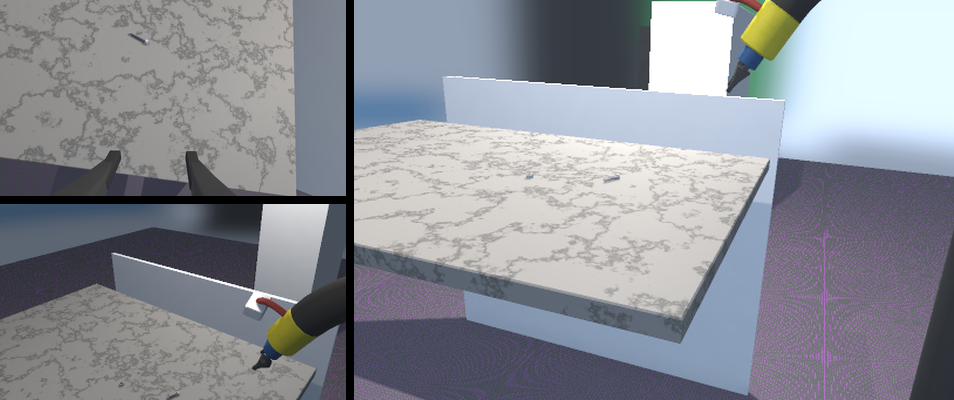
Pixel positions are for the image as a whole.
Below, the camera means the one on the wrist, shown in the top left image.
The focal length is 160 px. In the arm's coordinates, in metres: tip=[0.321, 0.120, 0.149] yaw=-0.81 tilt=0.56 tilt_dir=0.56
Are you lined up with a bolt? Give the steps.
Bolt: at (140, 38)
Going straight down, the gripper lands at: (150, 140)
Error right in the image ≈ -0.030 m
Error up in the image ≈ 0.211 m
Image right, in the arm's axes = (cos(yaw), sin(yaw)) = (cos(-0.81), sin(-0.81)) = (0.689, -0.724)
Image up, in the arm's axes = (-sin(yaw), cos(yaw)) = (0.724, 0.689)
Move = error right × image right + error up × image up = -0.030 × (0.689, -0.724) + 0.211 × (0.724, 0.689) = (0.132, 0.167) m
Goal = tip + move = (0.321, 0.120) + (0.132, 0.167) = (0.453, 0.287) m
Length of the move = √(0.132² + 0.167²) = 0.213 m
Lined up (within 0.02 m)? 0.213 ≥ 0.02, so no
